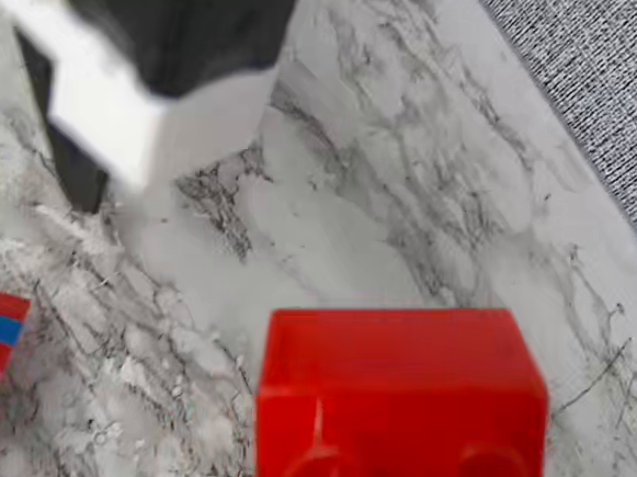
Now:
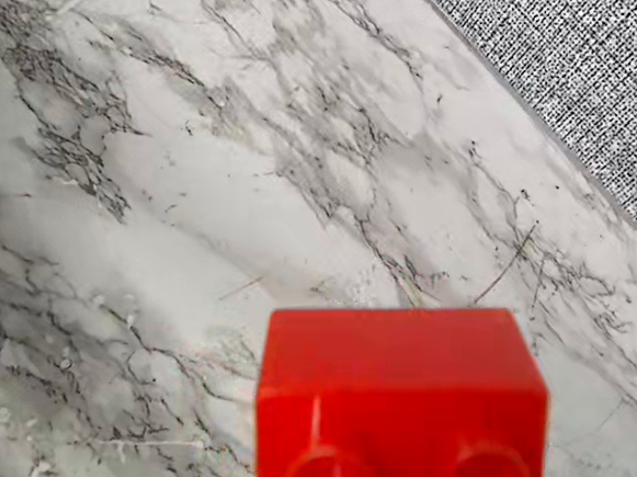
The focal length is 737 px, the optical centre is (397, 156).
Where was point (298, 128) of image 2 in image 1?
[413, 202]
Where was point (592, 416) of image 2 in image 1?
out of view
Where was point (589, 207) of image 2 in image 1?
out of view
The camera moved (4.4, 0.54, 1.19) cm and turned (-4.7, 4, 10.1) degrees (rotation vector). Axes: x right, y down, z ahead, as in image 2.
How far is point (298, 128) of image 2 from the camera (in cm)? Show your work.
In image 1: (413, 202)
Lens distortion: small
Corrected for the turn = (413, 202) rotated by (4.7, -4, -10.1) degrees = (364, 143)
Parallax in x = 364 - 298 = 66 px
Pixels from centre = 364 - 397 = -33 px
Depth = (focal length × move right - pixels from centre × move ahead) / parallax = (737 × 4.4 - (-33) × 1.19) / 66 = (3242.8 - (-39.27)) / 66 = 3282.07 / 66 = 49.7 cm
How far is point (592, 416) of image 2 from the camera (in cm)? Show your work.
In image 1: out of view, so can't triangulate
Depth ≈ 48.4 cm
